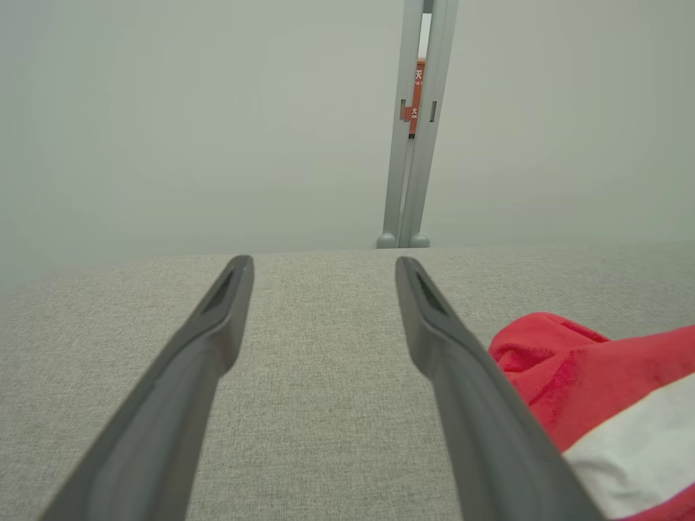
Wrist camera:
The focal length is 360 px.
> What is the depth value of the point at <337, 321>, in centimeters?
I'd say 29.9 centimeters.
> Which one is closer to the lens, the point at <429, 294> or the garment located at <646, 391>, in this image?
That's the point at <429, 294>.
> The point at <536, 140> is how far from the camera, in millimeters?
Depth: 676 millimeters.
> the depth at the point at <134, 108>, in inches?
About 21.7 inches.
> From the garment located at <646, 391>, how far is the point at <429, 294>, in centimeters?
Best guess: 16.6 centimeters.
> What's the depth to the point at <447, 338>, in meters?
The camera is 0.080 meters from the point at <447, 338>.
